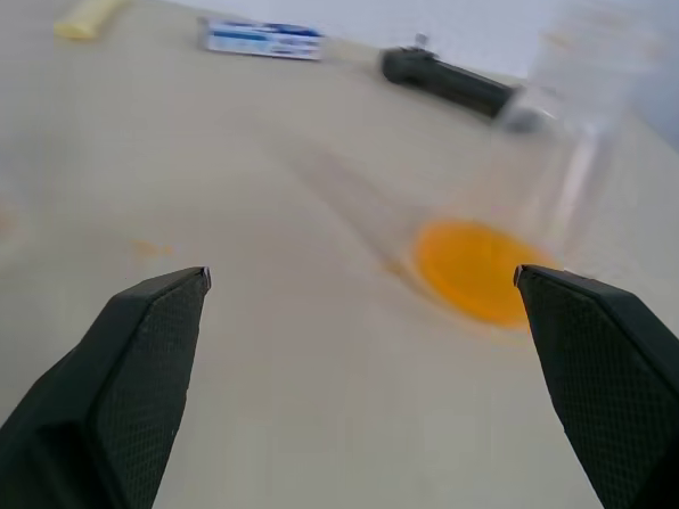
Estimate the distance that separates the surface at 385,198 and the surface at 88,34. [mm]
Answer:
424 millimeters
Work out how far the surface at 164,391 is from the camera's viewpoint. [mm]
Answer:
About 75 millimeters from the camera.
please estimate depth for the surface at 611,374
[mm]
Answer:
I'd say 68 millimeters.
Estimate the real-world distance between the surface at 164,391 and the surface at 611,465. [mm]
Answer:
Around 72 millimeters.
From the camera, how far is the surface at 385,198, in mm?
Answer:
Around 364 millimeters.
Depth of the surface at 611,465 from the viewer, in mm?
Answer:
The depth is 68 millimeters.
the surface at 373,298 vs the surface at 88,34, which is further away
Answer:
That would be the surface at 88,34.
